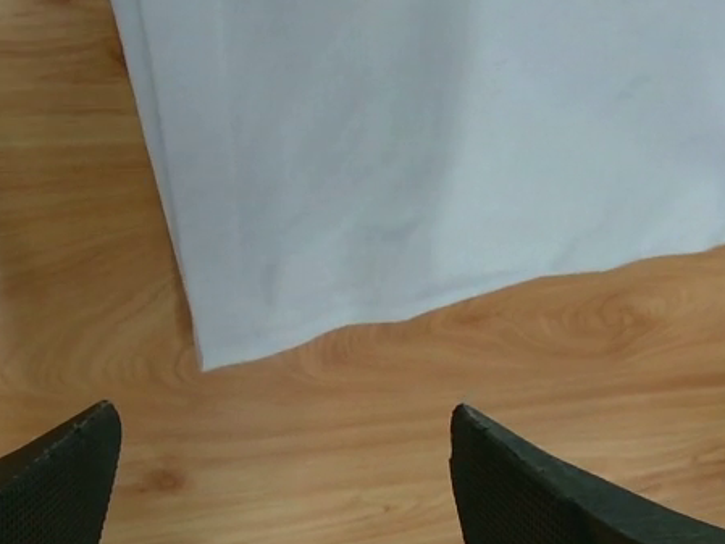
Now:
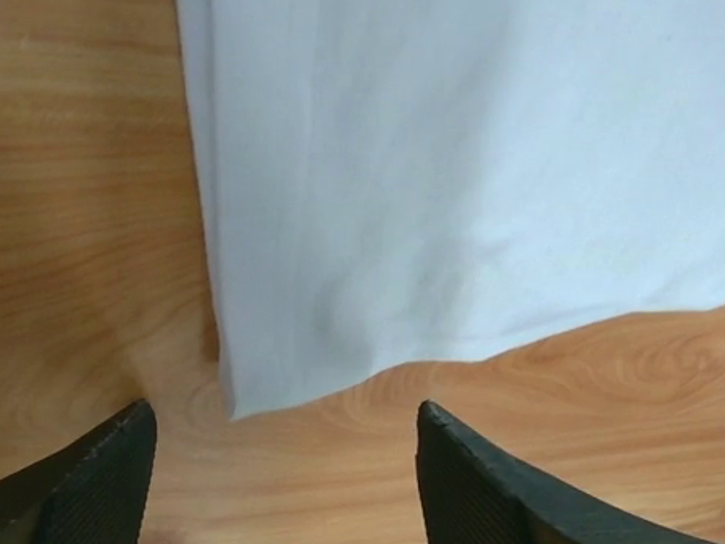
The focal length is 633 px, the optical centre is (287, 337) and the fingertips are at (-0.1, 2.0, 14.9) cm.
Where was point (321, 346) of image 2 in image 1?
[269, 316]
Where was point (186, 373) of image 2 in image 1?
[170, 340]
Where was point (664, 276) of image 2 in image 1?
[562, 245]
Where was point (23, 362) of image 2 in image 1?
[51, 335]
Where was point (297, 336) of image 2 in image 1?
[250, 307]
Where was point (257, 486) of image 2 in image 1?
[240, 431]
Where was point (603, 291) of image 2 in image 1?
[507, 260]
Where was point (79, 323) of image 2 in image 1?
[89, 304]
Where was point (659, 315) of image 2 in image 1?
[567, 278]
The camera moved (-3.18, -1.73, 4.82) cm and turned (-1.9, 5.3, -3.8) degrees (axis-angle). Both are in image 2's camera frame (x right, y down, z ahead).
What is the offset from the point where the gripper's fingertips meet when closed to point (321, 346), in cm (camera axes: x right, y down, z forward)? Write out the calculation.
In image 1: (269, 316)
Lens distortion: small
With the camera's turn undone = (269, 316) rotated by (1.9, -5.3, 3.8) degrees = (212, 292)
Parallax in x = 212 - 321 = -109 px
Pixels from centre = 212 - 287 = -75 px
Depth = (focal length × move right - pixels from centre × move ahead) / parallax = (633 × (-3.18) - (-75) × 4.82) / (-109) = (-2012.94 - (-361.5)) / (-109) = -1651.44 / (-109) = 15.2 cm
Right of the camera = (x - centre x) × depth / focal length = (321 - 287) × 15.2 / 633 = 0.8 cm
Down from the camera = (y - centre y) × depth / focal length = (346 - 337) × 15.2 / 633 = 0.2 cm
From the fingertips = (right, down, depth) - fingertips = (0.8, 0.2, 15.2) - (-0.1, 2.0, 14.9) = (0.9, -1.8, 0.3) cm
Would closing now pinch that exact spot? no
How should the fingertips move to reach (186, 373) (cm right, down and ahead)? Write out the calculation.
In image 1: (170, 340)
Lens distortion: small
With the camera's turn undone = (170, 340) rotated by (1.9, -5.3, 3.8) degrees = (109, 309)
Parallax in x = 109 - 186 = -77 px
Pixels from centre = 109 - 287 = -178 px
Depth = (focal length × move right - pixels from centre × move ahead) / parallax = (633 × (-3.18) - (-178) × 4.82) / (-77) = (-2012.94 - (-857.96)) / (-77) = -1154.98 / (-77) = 15.0 cm
Right of the camera = (x - centre x) × depth / focal length = (186 - 287) × 15.0 / 633 = -2.4 cm
Down from the camera = (y - centre y) × depth / focal length = (373 - 337) × 15.0 / 633 = 0.9 cm
From the fingertips = (right, down, depth) - fingertips = (-2.4, 0.9, 15.0) - (-0.1, 2.0, 14.9) = (-2.3, -1.1, 0.1) cm
Would closing now pinch that exact spot? maybe
